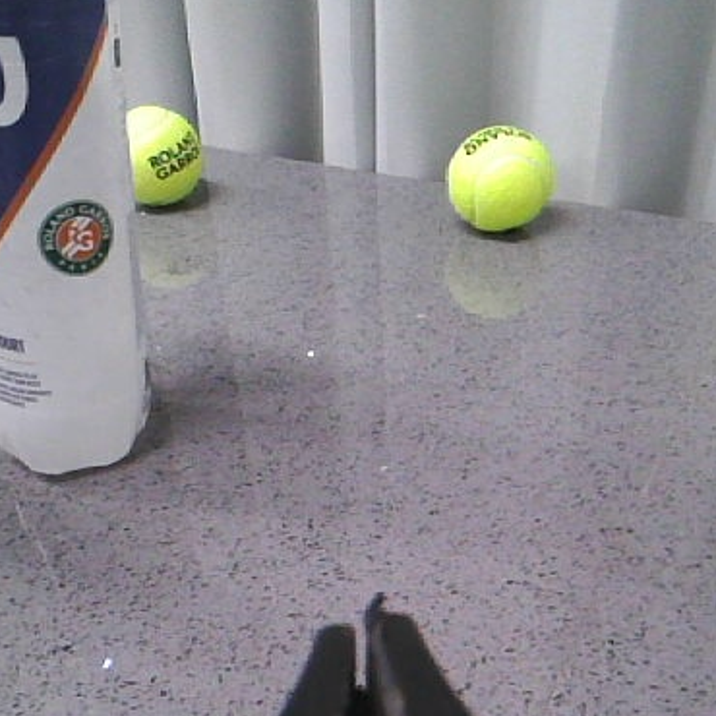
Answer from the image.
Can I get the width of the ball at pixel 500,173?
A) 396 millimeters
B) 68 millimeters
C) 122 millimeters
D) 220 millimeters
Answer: B
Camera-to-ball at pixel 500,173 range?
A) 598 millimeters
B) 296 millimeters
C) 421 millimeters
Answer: A
